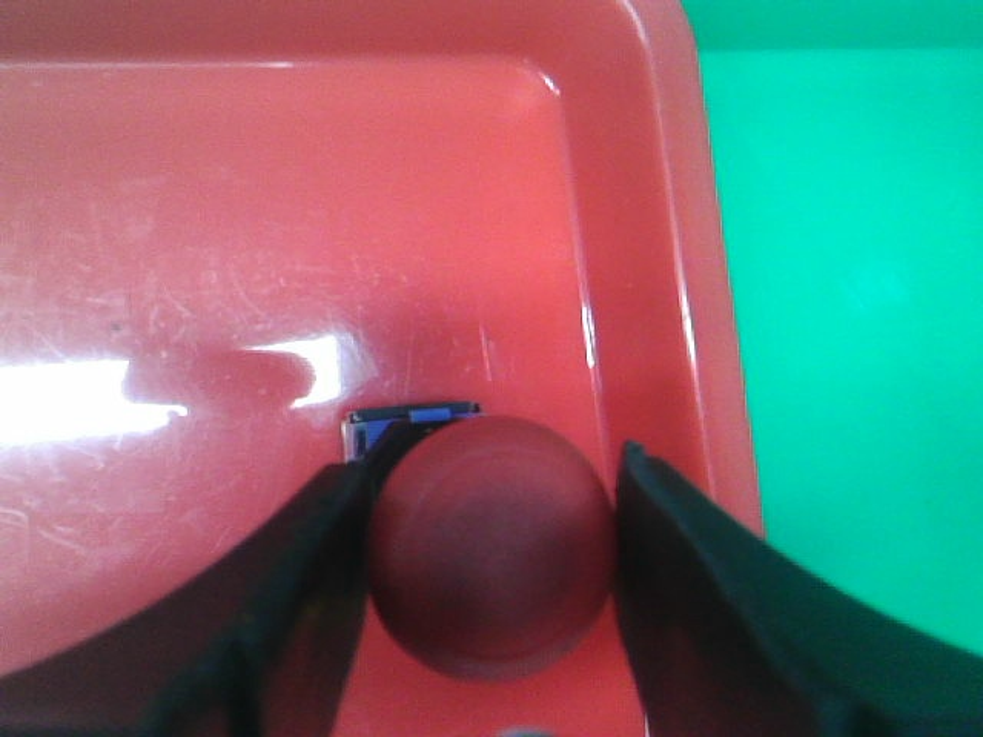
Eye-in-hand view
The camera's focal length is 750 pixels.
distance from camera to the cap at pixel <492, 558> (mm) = 106
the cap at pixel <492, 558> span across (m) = 0.036
